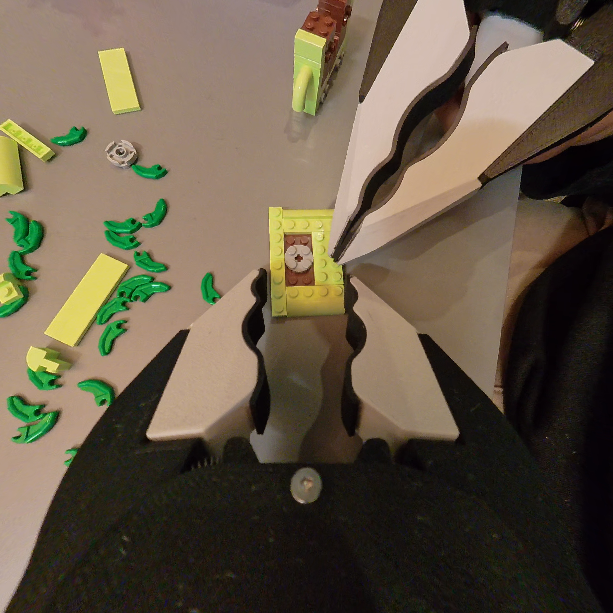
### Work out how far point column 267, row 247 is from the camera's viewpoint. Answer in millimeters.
That's 157 mm.

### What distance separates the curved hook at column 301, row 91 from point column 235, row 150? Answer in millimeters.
51 mm or so.

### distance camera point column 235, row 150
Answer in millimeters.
Point column 235, row 150 sits about 169 mm away.

